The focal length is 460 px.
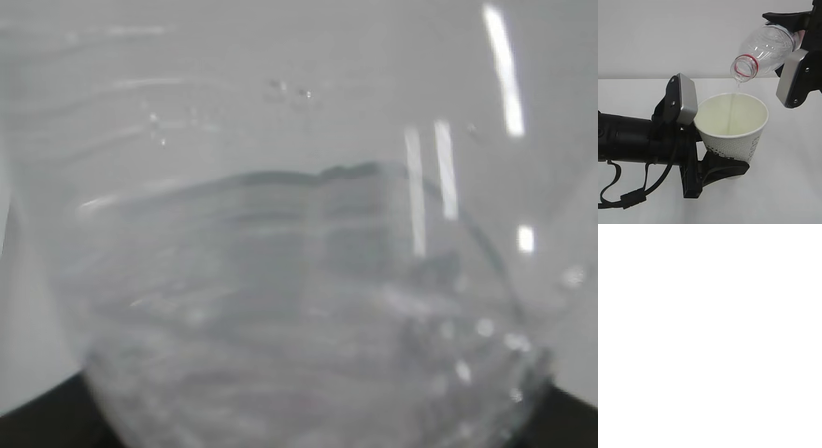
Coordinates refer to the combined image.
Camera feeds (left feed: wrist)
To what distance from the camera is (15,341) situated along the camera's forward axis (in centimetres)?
39.3

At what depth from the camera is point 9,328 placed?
39.7 centimetres

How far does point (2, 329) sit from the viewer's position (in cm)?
39.7

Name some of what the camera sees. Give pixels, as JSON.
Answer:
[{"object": "clear ribbed bottle", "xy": [299, 233]}]

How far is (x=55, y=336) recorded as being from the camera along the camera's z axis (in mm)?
394

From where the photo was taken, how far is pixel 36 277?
1.343 ft

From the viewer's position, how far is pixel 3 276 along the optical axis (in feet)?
1.348
